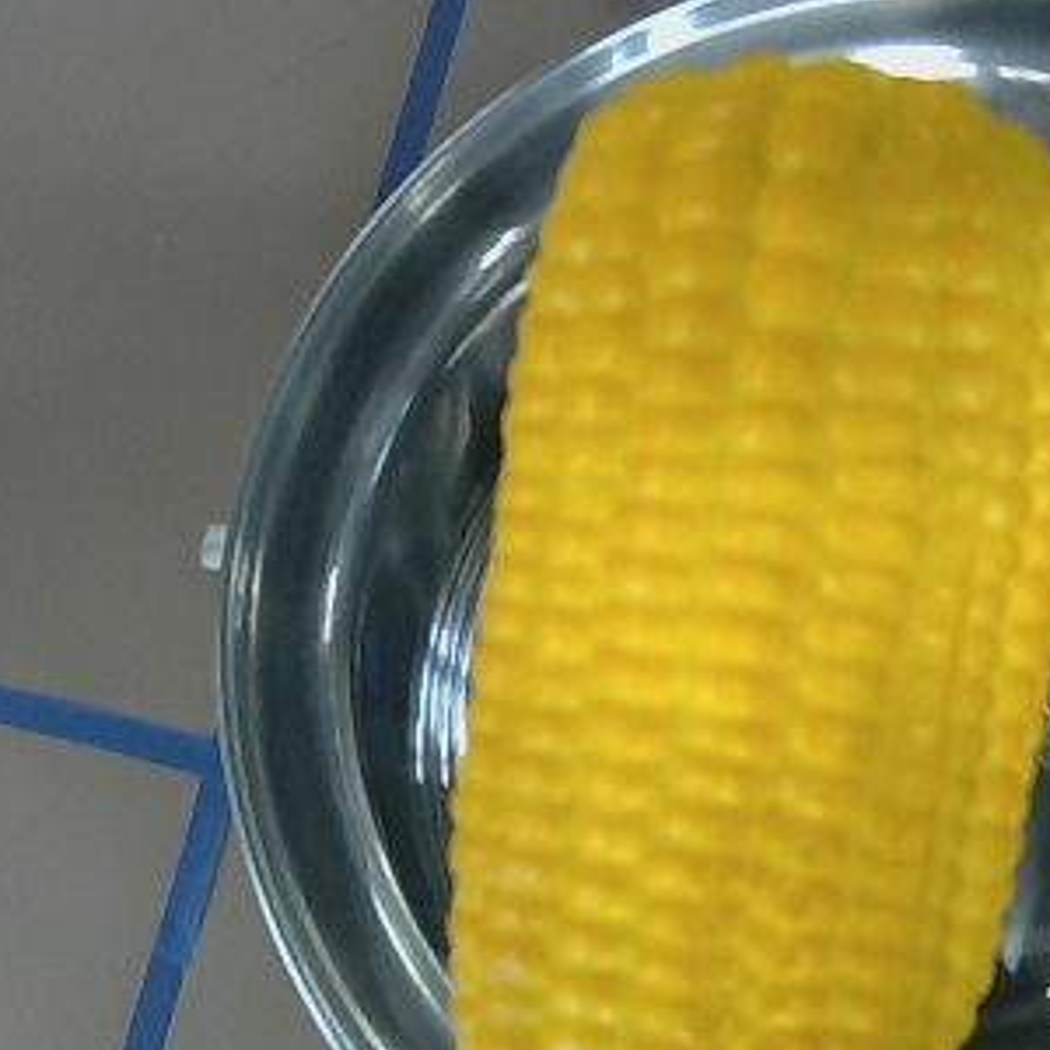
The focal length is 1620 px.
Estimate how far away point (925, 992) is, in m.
0.133
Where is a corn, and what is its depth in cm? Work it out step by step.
Position in the image: (803, 414)
Endpoints: (471, 740), (1022, 818)
Apparent span = √((1022 - 471)² + (818 - 740)²) = 556 px
True span ≈ 4.7 cm
Distance = focal length × true span / apparent span = 1620 × 4.7 / 556 = 13.7 cm
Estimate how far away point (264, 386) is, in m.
0.434
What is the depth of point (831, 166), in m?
0.132
